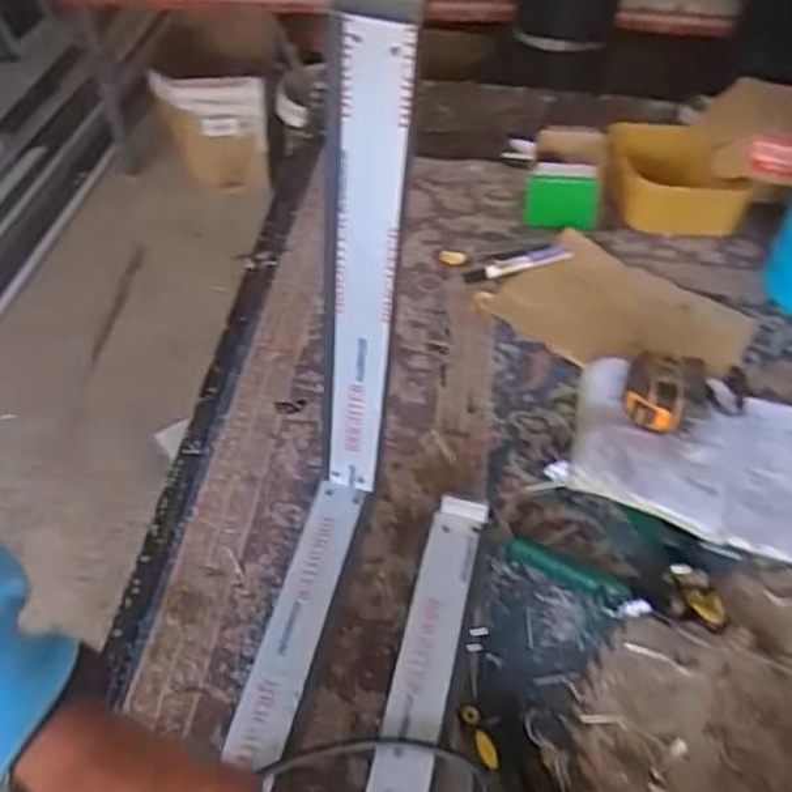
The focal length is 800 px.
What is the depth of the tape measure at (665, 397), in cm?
78.9
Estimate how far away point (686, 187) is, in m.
1.009
